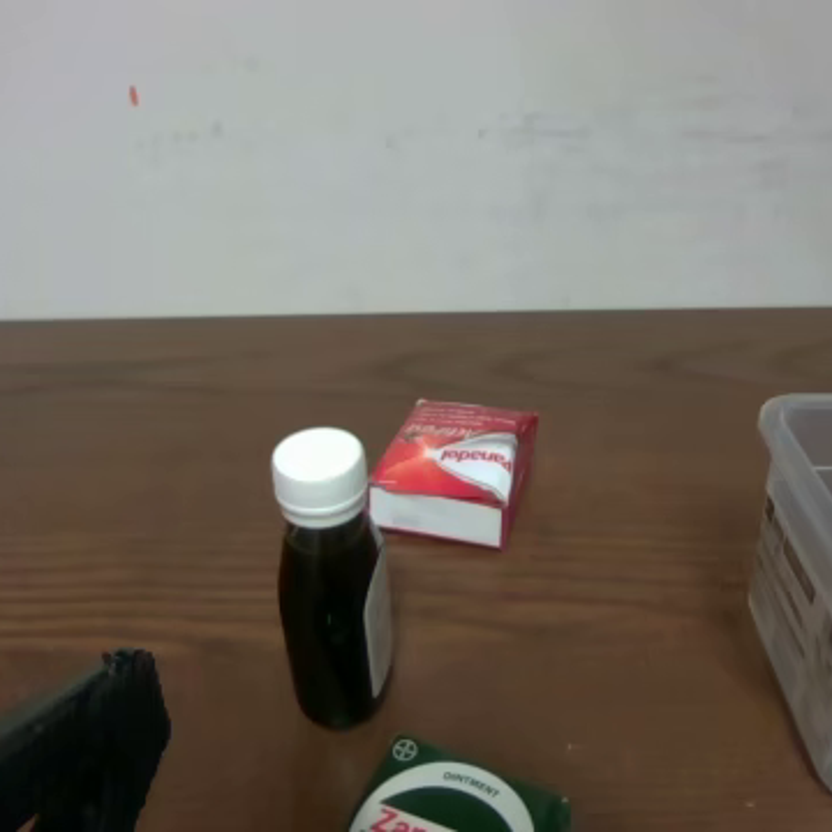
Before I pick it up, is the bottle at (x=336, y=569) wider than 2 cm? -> yes
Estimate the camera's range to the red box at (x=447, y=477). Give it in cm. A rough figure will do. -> Approximately 37 cm.
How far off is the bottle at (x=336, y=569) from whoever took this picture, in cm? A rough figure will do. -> Its depth is about 25 cm.
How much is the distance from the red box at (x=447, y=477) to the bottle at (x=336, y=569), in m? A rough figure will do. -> Roughly 0.12 m in a straight line.
